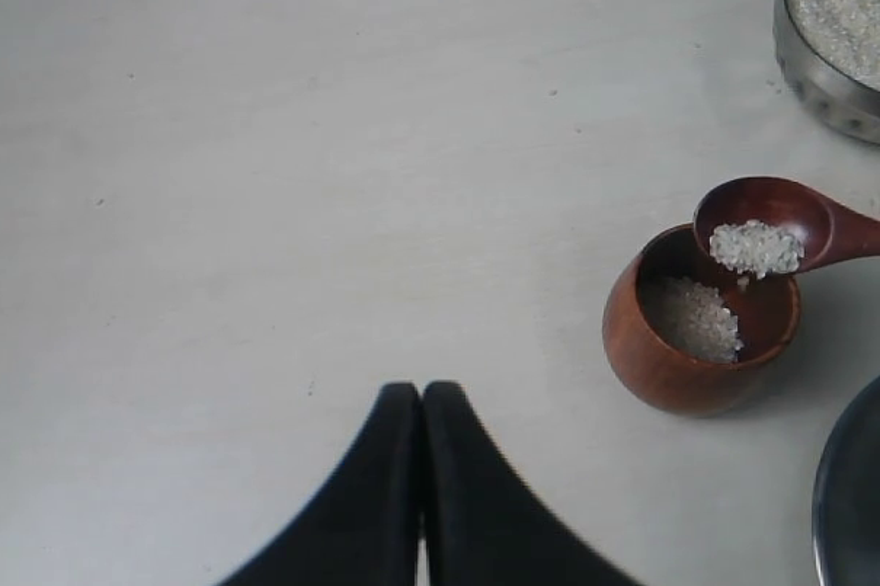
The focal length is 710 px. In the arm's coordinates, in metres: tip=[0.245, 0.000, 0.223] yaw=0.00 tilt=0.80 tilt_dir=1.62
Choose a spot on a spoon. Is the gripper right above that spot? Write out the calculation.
Spoon: pixel (837, 234)
Spot straight below the gripper: (441, 532)
Offset right in the picture ≈ 0.157 m
Offset up in the picture ≈ 0.102 m
Picture right, in the arm's axes = (cos(yaw), sin(yaw)) = (cos(0.00), sin(0.00)) = (1.000, 0.000)
Picture up, in the arm's axes = (-sin(yaw), cos(yaw)) = (0.000, 1.000)
Move = offset right × picture right + offset up × picture up = 0.157 × (1.000, 0.000) + 0.102 × (0.000, 1.000) = (0.157, 0.102) m
Goal = tip + move = (0.245, 0.000) + (0.157, 0.102) = (0.402, 0.102) m
Distance to move = √(0.157² + 0.102²) = 0.187 m
Lined up (within 0.02 m)? 0.187 ≥ 0.02, so no
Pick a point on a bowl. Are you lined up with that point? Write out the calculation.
Bowl: pixel (674, 381)
Spot straight below the gripper: (441, 532)
Offset right in the picture ≈ 0.100 m
Offset up in the picture ≈ 0.056 m
Picture right, in the arm's axes = (cos(yaw), sin(yaw)) = (cos(0.00), sin(0.00)) = (1.000, 0.000)
Picture up, in the arm's axes = (-sin(yaw), cos(yaw)) = (0.000, 1.000)
Move = offset right × picture right + offset up × picture up = 0.100 × (1.000, 0.000) + 0.056 × (0.000, 1.000) = (0.100, 0.056) m
Goal = tip + move = (0.245, 0.000) + (0.100, 0.056) = (0.345, 0.056) m
Distance to move = √(0.100² + 0.056²) = 0.115 m
Lined up (within 0.02 m)? 0.115 ≥ 0.02, so no
